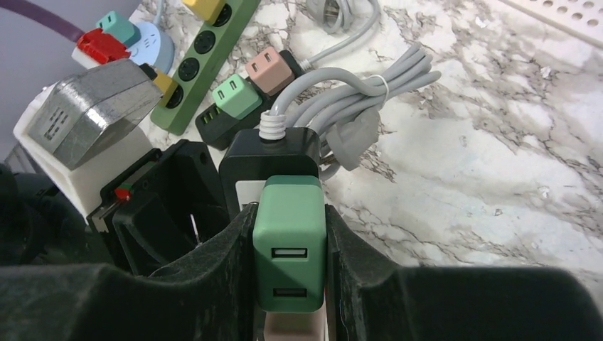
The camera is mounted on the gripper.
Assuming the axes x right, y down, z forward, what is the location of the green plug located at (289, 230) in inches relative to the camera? (-0.2, 0.8, 4.3)
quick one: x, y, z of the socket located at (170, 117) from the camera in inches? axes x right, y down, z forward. (-7.4, -3.1, 17.2)
